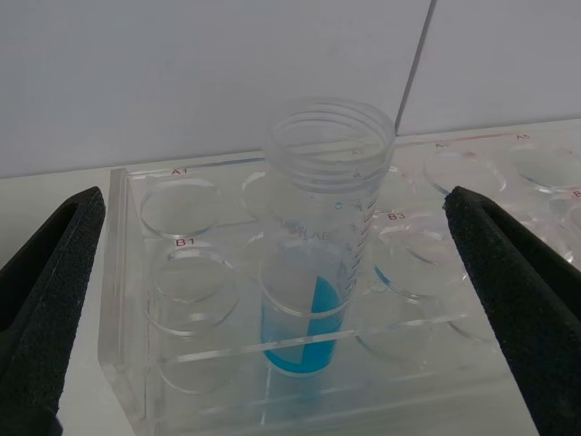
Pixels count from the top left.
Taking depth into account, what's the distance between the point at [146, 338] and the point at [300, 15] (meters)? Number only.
0.185

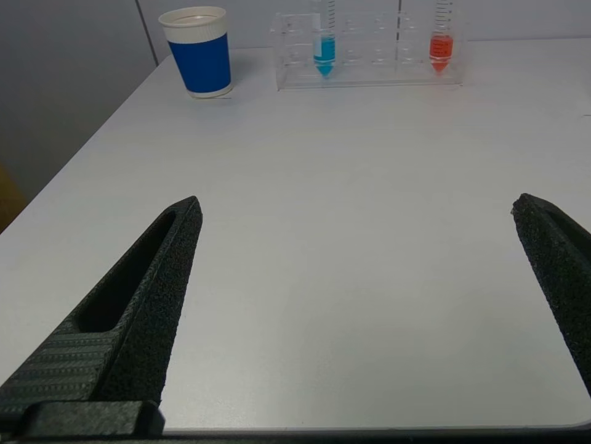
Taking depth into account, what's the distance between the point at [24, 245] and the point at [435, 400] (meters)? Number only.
0.337

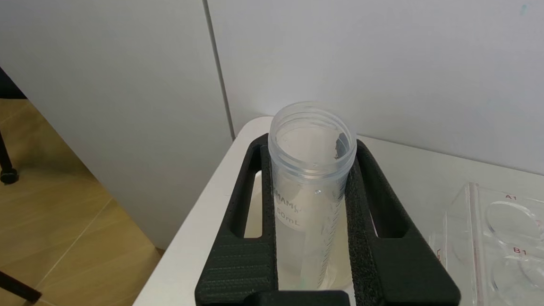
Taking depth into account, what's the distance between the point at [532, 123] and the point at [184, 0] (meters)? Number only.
0.324

